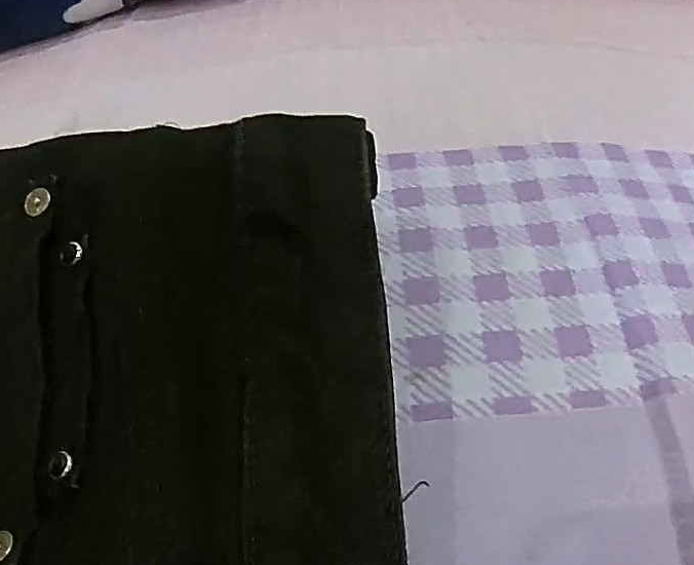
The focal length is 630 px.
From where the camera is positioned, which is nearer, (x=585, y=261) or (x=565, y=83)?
(x=585, y=261)

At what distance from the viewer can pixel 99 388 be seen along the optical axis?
150mm

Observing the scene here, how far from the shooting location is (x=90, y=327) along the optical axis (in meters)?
0.159

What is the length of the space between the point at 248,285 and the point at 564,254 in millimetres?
133

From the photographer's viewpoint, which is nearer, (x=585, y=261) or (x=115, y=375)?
(x=115, y=375)

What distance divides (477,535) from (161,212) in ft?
0.408

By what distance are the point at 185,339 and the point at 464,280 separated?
0.112m

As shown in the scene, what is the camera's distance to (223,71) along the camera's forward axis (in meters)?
0.358

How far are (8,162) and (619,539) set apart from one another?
0.225 metres

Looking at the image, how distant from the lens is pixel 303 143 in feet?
0.560

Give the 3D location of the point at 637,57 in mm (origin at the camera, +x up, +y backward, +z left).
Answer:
(150, -357, -185)

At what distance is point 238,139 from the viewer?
0.576 ft

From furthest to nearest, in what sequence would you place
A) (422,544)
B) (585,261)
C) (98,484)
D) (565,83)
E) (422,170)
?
1. (565,83)
2. (422,170)
3. (585,261)
4. (422,544)
5. (98,484)

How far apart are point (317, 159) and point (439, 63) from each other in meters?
0.209

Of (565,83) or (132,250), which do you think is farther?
(565,83)

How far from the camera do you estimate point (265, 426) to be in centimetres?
13.7

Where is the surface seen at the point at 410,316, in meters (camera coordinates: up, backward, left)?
(-0.011, -0.217, -0.022)

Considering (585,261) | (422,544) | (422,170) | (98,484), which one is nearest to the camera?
(98,484)

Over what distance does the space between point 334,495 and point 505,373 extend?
88mm

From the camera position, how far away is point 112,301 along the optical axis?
0.162 meters

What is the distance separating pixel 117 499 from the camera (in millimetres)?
134

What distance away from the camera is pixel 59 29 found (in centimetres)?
43.7

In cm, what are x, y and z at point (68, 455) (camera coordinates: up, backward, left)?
(-4.1, -14.1, 6.8)
